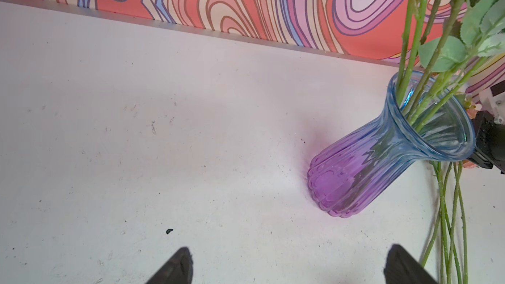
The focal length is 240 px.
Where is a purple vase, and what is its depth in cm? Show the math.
Pixel: (358, 166)
Edge pixels: (307, 178), (459, 102)
Size in the image = √((459 - 307)² + (178 - 102)²) = 170 px
Actual size ≈ 21.8 cm
Depth = focal length · actual size / size in the image = 240 · 21.8 / 170 = 30.8 cm
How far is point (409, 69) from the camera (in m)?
0.216
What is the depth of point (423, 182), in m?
0.495
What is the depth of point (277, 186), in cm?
38.7
